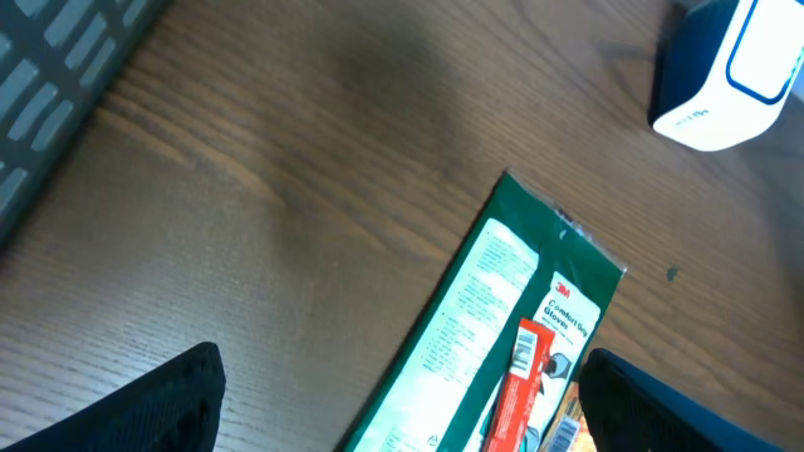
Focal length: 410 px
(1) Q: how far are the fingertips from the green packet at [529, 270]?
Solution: It's 23.5 cm.
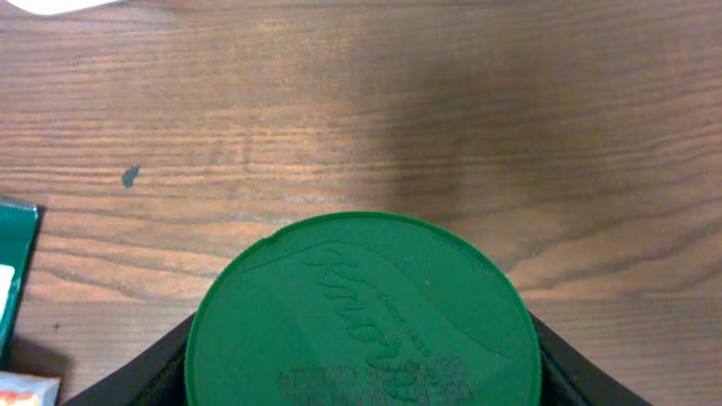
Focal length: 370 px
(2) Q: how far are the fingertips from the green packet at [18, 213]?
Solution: It's 27.7 cm.
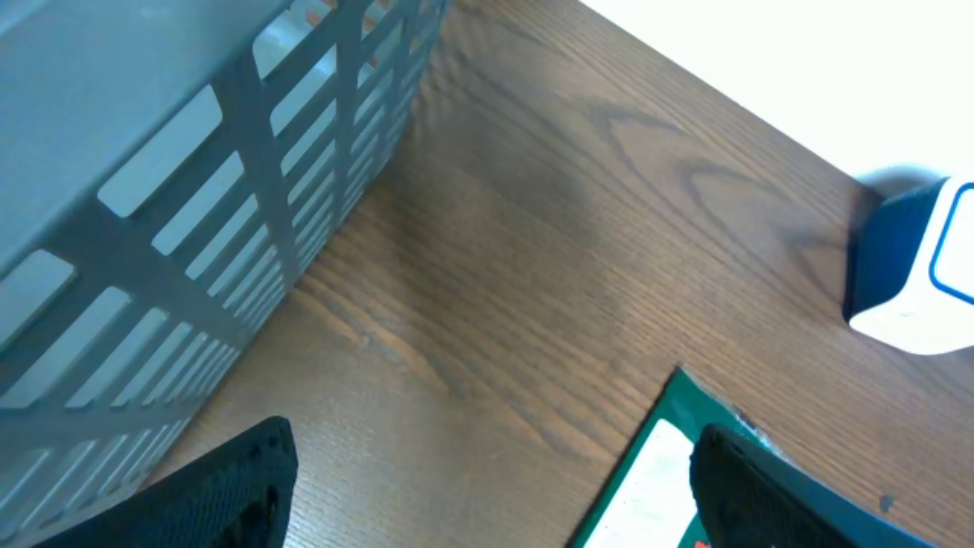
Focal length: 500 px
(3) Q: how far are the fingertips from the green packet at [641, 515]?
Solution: It's 27.5 cm.
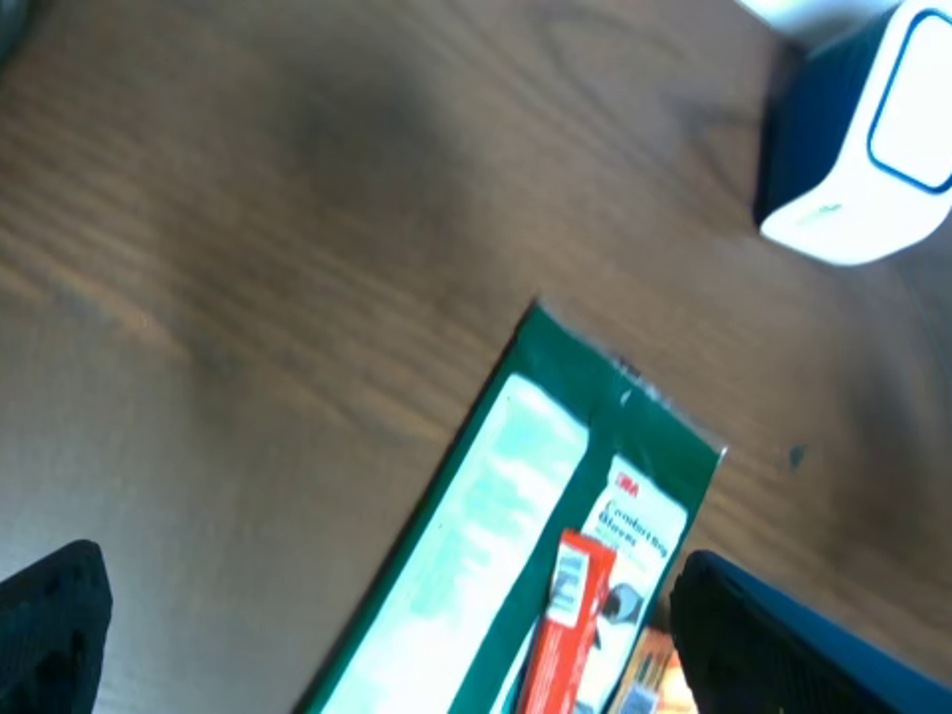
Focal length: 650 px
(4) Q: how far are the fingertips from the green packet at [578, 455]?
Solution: It's 24.0 cm.
